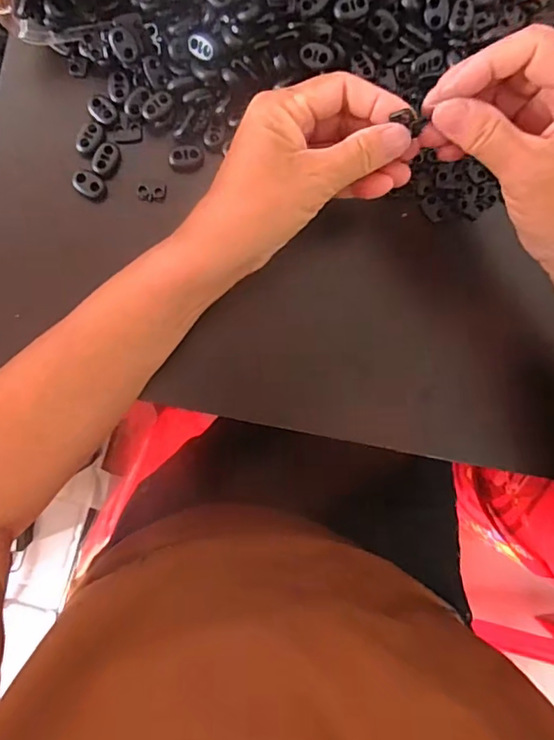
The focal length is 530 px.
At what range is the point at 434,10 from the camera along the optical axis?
33.6 cm

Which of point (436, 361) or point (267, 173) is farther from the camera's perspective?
point (436, 361)

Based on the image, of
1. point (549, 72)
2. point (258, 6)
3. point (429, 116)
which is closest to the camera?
point (549, 72)

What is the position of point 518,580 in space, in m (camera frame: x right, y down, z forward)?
(0.452, 0.403, 1.091)

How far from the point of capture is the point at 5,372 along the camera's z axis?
270 millimetres

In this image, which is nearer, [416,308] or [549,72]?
[549,72]

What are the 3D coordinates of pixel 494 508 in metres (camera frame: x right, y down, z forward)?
(0.360, 0.233, 0.957)

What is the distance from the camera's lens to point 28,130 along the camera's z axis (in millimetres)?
320

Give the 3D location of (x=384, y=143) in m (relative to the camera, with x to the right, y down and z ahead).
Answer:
(0.053, -0.116, 0.275)

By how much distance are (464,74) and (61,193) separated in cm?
23.7

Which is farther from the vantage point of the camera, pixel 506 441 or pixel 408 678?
pixel 506 441

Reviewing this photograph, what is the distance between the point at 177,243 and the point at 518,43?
0.590 ft

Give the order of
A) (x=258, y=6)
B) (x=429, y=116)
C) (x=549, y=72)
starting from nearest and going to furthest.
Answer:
(x=549, y=72) → (x=429, y=116) → (x=258, y=6)

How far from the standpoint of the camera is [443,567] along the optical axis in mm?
515

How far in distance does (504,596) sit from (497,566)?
5.4cm

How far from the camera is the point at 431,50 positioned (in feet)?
1.124

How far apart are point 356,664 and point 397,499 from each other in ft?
0.880

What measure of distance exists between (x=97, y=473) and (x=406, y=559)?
1.143ft

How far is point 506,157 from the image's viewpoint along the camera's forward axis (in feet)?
0.873

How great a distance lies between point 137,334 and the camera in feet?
0.881

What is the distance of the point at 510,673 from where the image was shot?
345 mm

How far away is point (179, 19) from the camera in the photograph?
315mm

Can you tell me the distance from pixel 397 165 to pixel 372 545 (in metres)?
0.372
